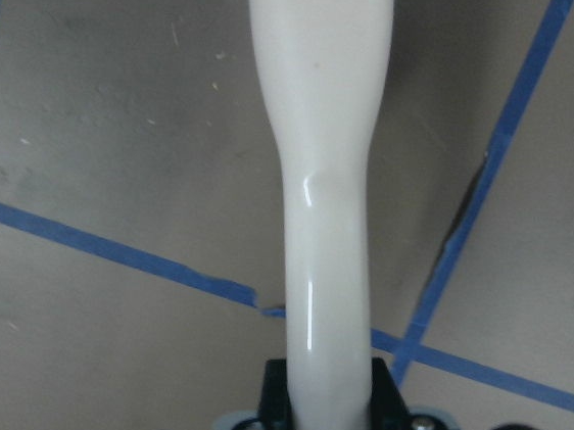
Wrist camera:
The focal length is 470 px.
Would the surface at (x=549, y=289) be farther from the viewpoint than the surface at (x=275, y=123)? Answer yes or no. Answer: yes
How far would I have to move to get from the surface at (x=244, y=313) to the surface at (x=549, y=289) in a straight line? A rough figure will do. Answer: 156 millimeters
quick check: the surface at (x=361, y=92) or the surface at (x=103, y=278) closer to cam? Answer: the surface at (x=361, y=92)
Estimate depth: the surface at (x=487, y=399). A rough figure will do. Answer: 255 millimeters
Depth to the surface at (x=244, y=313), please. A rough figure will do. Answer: 242 millimeters
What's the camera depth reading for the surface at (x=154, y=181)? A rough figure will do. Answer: 226 millimeters
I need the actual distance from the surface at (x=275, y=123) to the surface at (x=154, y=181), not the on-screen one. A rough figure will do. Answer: 100 millimeters
